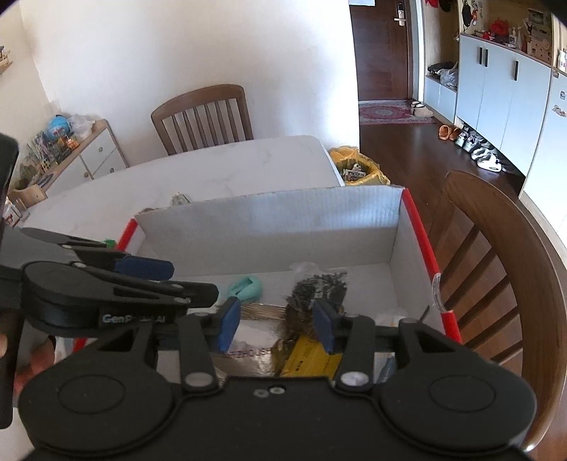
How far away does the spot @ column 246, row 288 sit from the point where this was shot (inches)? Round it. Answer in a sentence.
The depth of the spot @ column 246, row 288 is 11 in.
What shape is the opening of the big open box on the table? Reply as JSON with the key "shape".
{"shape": "rectangular"}
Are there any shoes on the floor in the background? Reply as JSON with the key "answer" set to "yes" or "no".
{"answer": "yes"}
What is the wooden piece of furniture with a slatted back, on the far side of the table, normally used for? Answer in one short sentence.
It is normally used for sitting on.
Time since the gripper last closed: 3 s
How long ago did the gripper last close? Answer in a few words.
3 seconds ago
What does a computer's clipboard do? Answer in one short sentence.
It temporarily holds copied or cut data so it can be pasted elsewhere.
